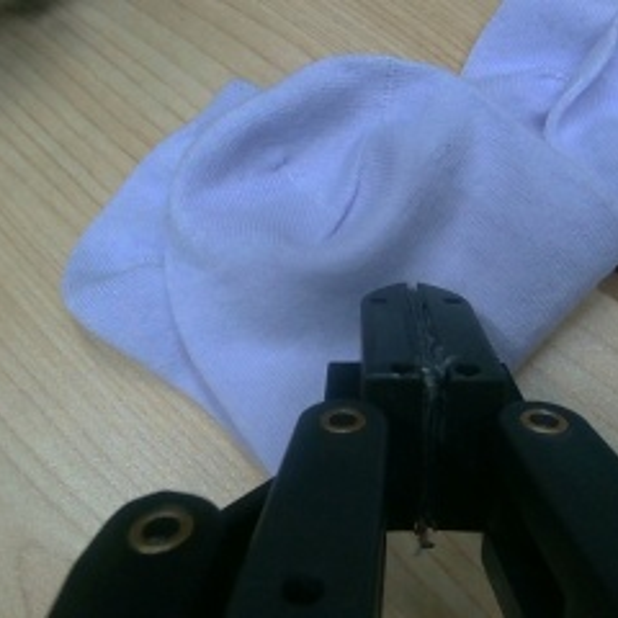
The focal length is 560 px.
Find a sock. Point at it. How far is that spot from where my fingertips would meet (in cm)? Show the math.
Where the fingertips would meet: pixel (398, 341), depth ≈ 11.2 cm
Sock: pixel (354, 181), depth ≈ 10.6 cm
Ahead = object depth - fingertip depth = 10.6 - 11.2 = -0.6 cm
Right of the fingertips ≈ -0.9 cm
Down from the fingertips ≈ -3.1 cm
Distance = √(ahead² + right² + down²) = √((-0.6)² + (-0.9)² + (-3.1)²) = 3.3 cm
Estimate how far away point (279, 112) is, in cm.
10.8
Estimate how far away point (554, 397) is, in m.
0.110
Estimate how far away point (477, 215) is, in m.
0.098
